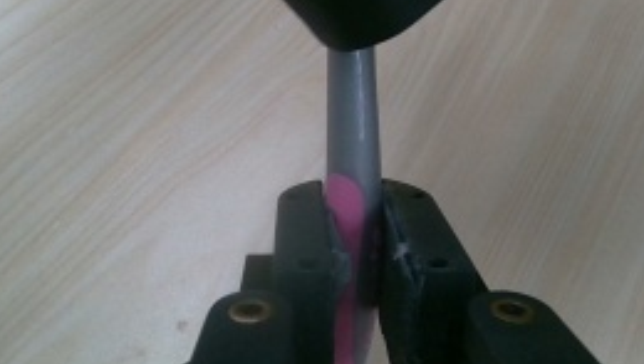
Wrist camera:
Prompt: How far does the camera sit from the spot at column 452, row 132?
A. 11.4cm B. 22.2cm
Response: B.

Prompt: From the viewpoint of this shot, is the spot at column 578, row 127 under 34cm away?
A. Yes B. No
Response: A.

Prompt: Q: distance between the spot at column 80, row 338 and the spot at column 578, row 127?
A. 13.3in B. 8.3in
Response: B.

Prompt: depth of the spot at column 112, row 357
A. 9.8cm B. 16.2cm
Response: B.

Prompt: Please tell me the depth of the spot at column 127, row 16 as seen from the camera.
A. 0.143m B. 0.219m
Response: B.

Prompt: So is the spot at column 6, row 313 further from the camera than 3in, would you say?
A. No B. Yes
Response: B.

